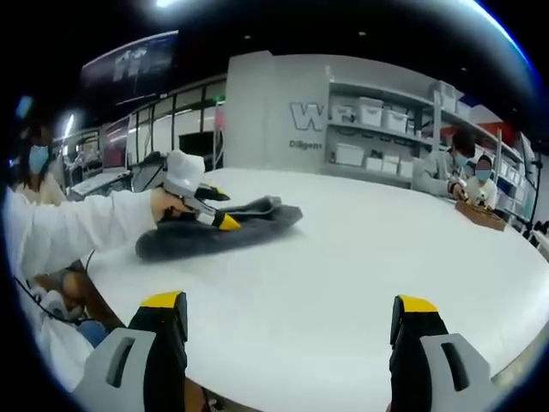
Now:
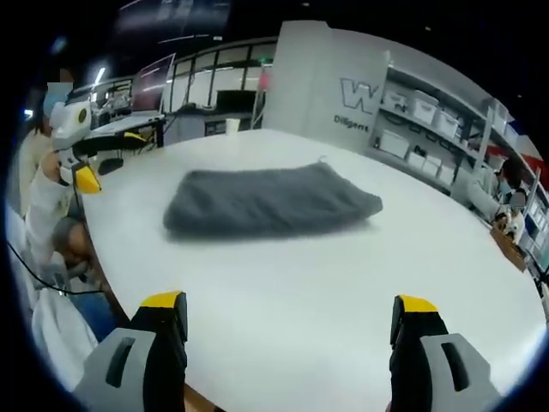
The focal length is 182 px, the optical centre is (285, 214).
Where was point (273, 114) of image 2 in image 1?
[231, 151]
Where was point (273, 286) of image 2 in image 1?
[207, 283]
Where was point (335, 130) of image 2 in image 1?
[292, 154]
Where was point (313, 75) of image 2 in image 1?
[263, 106]
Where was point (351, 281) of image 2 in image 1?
[269, 275]
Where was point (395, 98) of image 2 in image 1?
[342, 110]
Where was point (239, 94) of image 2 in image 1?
[199, 137]
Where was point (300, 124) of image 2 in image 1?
[259, 156]
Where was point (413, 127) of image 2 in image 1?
[365, 133]
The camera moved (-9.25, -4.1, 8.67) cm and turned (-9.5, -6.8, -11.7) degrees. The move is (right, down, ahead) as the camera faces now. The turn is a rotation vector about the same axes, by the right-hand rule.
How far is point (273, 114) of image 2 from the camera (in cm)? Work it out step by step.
In image 1: (231, 151)
Lens distortion: too large to triangulate
Estimated depth ≈ 253.7 cm
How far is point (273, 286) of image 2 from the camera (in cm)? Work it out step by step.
In image 1: (207, 283)
Lens distortion: too large to triangulate
Estimated depth ≈ 19.5 cm
